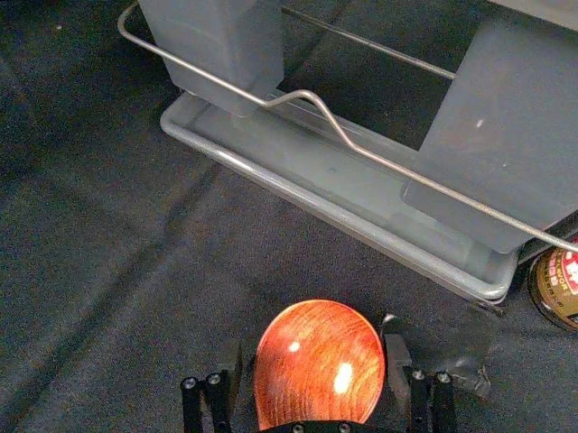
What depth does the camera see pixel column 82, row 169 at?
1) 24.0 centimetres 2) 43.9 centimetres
1
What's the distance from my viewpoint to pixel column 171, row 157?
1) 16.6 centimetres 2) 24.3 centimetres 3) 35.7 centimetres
2
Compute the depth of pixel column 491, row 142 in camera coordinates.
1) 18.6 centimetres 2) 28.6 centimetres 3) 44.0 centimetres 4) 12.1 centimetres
4
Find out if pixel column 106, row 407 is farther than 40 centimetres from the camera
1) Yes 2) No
2
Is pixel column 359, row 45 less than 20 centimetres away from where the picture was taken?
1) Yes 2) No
2
